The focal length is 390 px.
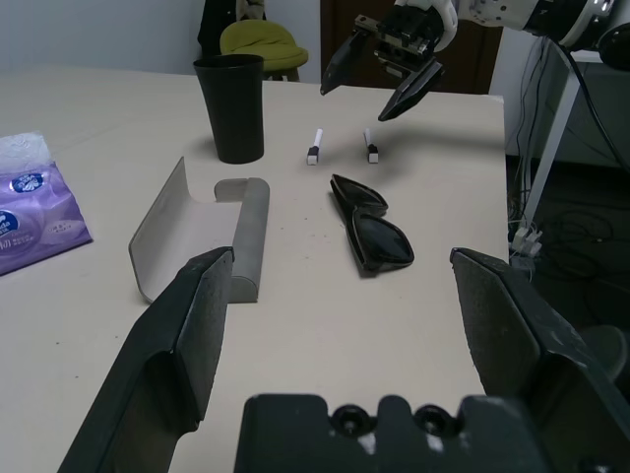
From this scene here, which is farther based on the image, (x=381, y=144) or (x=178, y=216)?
(x=381, y=144)

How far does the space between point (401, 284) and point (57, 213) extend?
0.945 feet

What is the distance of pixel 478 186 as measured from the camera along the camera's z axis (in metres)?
0.419

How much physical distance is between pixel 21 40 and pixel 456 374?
1.829m

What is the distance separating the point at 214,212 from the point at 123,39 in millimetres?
1844

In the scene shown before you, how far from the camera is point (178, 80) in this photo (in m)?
0.881

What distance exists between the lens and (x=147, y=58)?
193.5 centimetres

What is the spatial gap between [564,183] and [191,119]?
1989mm

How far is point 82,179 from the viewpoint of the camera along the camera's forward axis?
1.511ft

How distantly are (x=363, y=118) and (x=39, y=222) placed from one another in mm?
465

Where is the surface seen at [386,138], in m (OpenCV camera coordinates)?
(0.100, -0.139, 0.543)

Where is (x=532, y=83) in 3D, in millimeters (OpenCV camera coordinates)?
(1018, -723, 1800)

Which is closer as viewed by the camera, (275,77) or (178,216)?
(178,216)

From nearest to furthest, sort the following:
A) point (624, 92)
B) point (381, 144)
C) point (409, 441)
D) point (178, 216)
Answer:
point (409, 441), point (178, 216), point (381, 144), point (624, 92)

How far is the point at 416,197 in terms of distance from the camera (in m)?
0.404

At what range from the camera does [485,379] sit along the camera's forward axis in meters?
0.097

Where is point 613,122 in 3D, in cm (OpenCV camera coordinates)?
(143.5, -55.1, 184.2)

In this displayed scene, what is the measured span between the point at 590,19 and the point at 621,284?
1338mm

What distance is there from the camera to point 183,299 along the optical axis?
90mm

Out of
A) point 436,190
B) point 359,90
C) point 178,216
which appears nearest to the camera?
point 178,216

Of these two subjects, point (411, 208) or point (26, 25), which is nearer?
point (411, 208)

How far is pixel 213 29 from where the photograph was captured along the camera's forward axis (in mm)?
2102

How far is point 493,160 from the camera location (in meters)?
0.471
